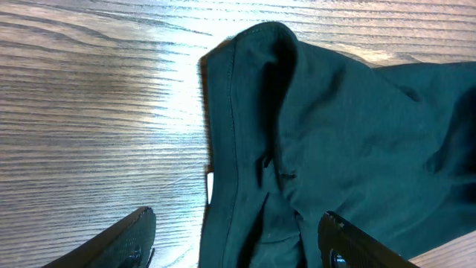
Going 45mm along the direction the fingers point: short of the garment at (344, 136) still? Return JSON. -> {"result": true}
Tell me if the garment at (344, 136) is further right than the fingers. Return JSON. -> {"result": true}
